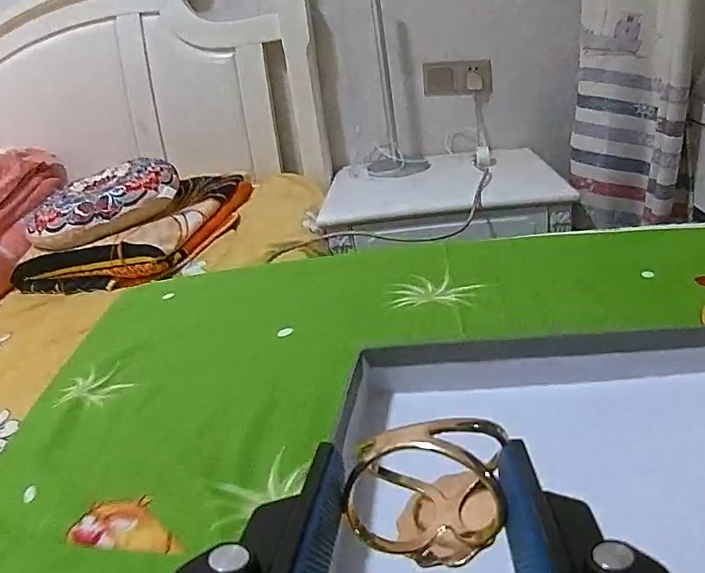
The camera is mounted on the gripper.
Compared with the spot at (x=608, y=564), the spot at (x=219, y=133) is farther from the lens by one hundred twenty-seven centimetres.
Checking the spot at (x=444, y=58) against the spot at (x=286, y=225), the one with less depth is the spot at (x=286, y=225).
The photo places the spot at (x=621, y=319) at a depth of thirty-one centimetres.
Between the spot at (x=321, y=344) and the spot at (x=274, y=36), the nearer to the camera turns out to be the spot at (x=321, y=344).
